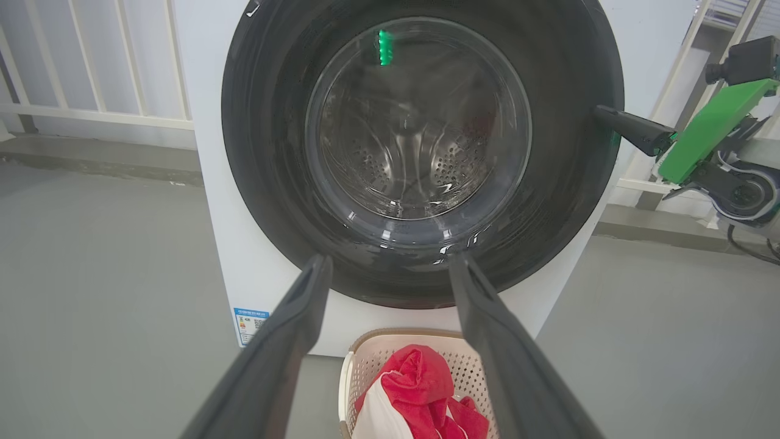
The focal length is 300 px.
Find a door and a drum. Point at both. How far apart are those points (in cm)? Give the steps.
Door: at (267, 152), depth ≈ 38.4 cm
Drum: at (414, 158), depth ≈ 45.5 cm
Gap across the image ≈ 19.7 cm
Depth gap = 45.5 − 38.4 = 7.1 cm
Straight-line distance = √(gap across the image² + depth gap²) = √(19.7² + 7.1²) = 20.9 cm
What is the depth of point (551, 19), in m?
0.29
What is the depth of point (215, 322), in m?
0.69
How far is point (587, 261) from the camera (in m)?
1.15
